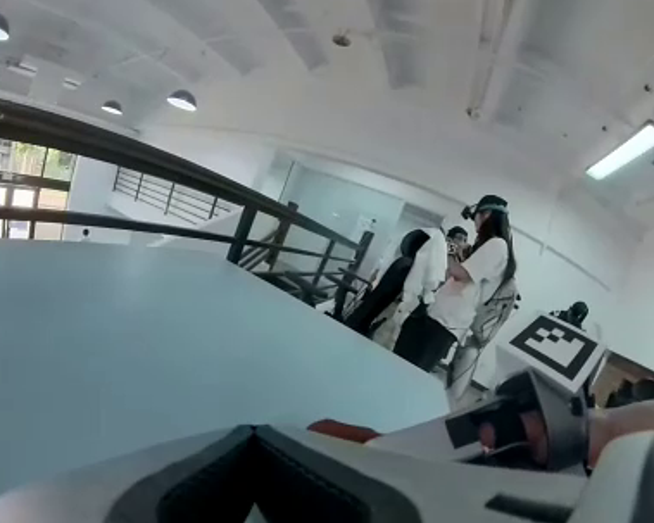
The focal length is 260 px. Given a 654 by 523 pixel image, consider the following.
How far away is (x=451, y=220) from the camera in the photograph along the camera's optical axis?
4288 mm

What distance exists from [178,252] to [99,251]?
0.260m

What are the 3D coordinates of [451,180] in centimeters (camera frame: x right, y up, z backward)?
(180.4, 116.6, -378.1)

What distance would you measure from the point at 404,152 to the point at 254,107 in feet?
9.561

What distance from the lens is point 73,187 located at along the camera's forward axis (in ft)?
15.317

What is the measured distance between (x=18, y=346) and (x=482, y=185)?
4.483 m

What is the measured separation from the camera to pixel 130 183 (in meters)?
5.662

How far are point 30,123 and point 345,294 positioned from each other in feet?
5.660

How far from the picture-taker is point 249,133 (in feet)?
15.482

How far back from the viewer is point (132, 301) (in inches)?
12.39

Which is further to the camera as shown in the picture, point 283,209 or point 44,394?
point 283,209

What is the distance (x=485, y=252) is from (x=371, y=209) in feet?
13.776

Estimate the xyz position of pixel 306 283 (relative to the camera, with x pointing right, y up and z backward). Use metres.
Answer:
(-0.096, -0.106, -1.248)

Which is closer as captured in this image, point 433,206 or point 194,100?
point 194,100

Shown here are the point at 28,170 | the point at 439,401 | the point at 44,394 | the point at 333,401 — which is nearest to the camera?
the point at 44,394

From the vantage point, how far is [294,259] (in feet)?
16.345

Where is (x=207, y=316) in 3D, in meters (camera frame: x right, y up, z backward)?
(-0.192, -0.089, -0.388)

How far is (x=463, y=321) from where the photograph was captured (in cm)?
147.0

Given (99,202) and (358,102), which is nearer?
(358,102)

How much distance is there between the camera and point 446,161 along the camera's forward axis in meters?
3.801

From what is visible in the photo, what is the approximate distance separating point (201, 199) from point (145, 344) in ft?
18.248

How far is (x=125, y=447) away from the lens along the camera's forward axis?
0.118 metres

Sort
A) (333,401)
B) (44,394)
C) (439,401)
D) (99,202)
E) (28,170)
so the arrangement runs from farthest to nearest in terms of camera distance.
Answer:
(99,202) → (28,170) → (439,401) → (333,401) → (44,394)
